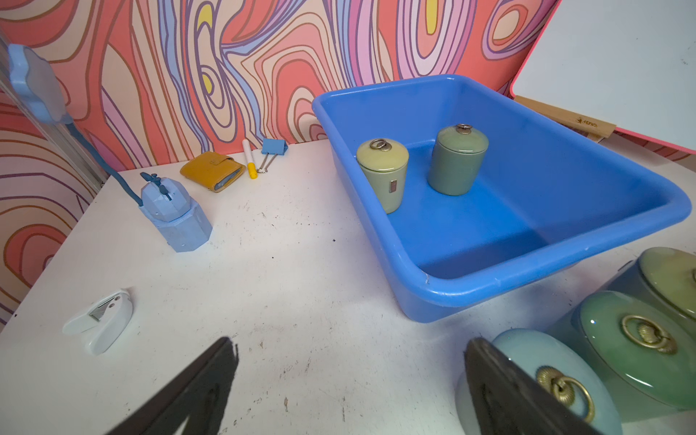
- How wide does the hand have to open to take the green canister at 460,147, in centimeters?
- About 7.6 centimeters, judging by the image.
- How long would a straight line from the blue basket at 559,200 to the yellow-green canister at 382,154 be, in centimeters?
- About 25.4 centimeters, straight-line.
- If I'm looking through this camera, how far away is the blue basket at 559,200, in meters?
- Somewhere near 0.340 meters.
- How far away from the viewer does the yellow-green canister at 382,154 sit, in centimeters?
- 34.8 centimeters or so.
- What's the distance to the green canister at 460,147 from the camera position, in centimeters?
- Approximately 37.5 centimeters.
